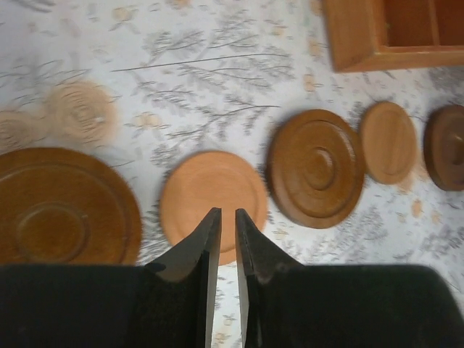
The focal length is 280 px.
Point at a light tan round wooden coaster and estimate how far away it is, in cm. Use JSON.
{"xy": [218, 179], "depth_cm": 22.0}
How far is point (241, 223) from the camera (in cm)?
11.7
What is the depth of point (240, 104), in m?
0.236
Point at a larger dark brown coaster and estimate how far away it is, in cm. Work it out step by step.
Pixel: (316, 166)
Edge pixels: (310, 226), (321, 110)
Size in pixels = √((321 - 310)² + (226 - 110)²) = 117 px
True size ≈ 10.6 cm
Depth = focal length · true size / size in pixels = 280 · 10.6 / 117 = 25.4 cm
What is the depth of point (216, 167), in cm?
22.0
